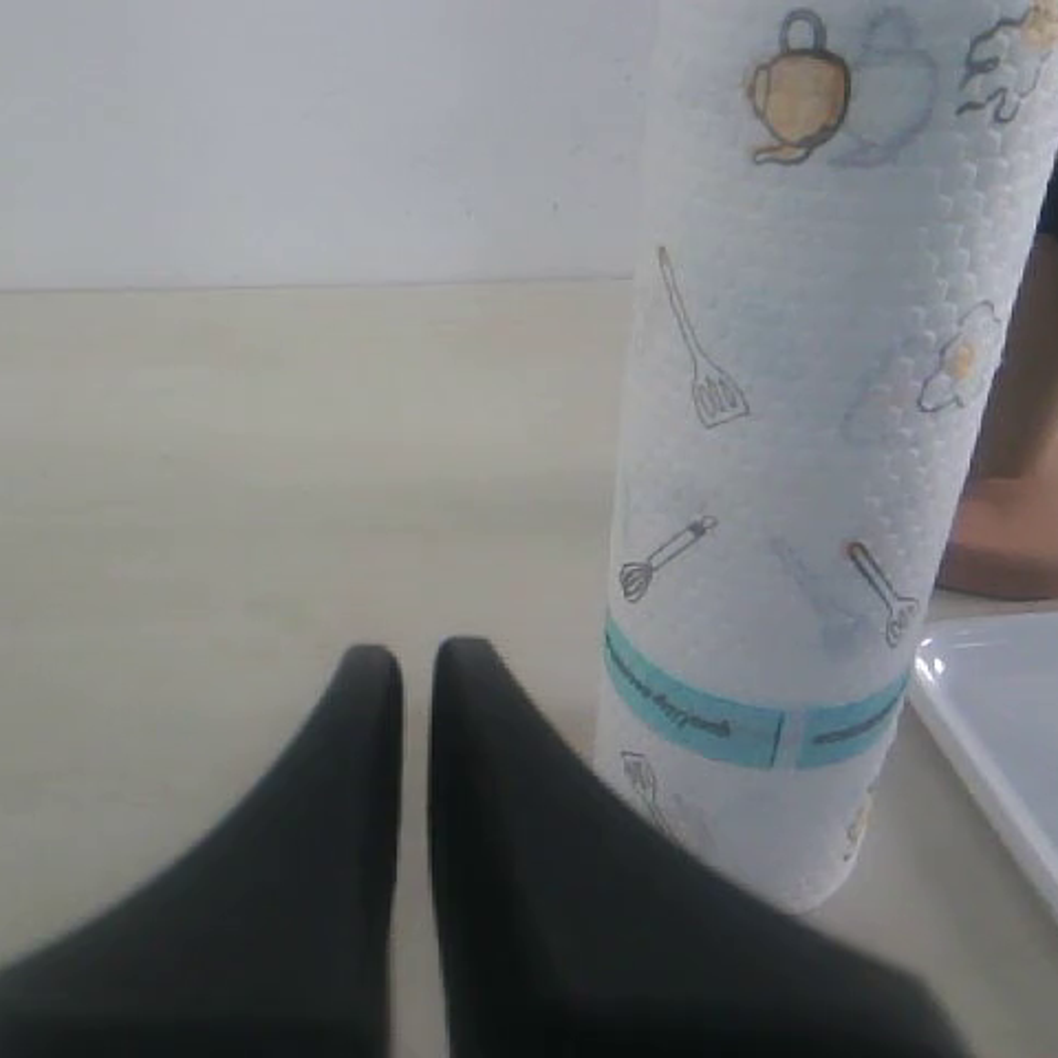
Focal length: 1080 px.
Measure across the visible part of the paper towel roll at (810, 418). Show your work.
Physical size ~ 7.3 cm
Edges: (630, 366), (966, 463)
Apparent size = sqrt((966 - 630)**2 + (463 - 366)**2) = 350 px
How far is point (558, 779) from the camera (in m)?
0.085
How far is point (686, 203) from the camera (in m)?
0.216
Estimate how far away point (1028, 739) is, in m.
0.356
